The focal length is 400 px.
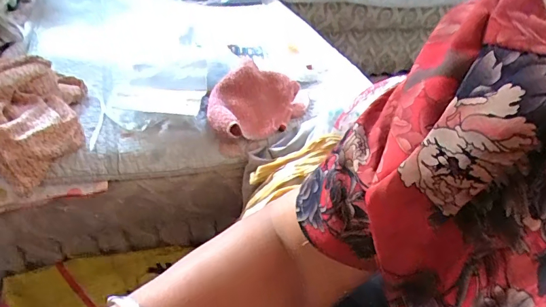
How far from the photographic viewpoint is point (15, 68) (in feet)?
2.14

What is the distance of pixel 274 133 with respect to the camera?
0.70m

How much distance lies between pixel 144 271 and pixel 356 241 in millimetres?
747

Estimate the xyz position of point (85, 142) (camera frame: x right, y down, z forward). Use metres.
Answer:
(-0.294, -0.016, 0.630)

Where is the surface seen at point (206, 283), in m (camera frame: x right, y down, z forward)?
(-0.048, 0.094, 0.290)

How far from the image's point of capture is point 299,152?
62.1 cm

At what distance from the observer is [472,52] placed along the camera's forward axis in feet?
0.64

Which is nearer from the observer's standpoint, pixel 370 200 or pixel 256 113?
pixel 370 200

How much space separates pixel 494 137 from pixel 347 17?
1.63 metres

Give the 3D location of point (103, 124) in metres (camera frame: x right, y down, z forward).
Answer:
(-0.282, -0.048, 0.671)

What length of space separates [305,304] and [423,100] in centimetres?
20.7

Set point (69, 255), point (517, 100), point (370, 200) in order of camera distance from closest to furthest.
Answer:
point (517, 100) < point (370, 200) < point (69, 255)

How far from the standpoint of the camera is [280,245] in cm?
32.1

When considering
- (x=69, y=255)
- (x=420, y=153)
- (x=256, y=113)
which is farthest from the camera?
(x=69, y=255)

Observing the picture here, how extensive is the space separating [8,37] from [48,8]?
38.8 centimetres

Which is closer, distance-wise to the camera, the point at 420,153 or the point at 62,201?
the point at 420,153

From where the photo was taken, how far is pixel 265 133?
705mm

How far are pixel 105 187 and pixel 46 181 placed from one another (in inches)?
3.21

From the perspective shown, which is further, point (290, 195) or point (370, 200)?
point (290, 195)

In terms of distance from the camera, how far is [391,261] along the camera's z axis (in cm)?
25.4

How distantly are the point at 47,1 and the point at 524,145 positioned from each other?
1414 millimetres

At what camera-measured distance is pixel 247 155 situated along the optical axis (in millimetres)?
696
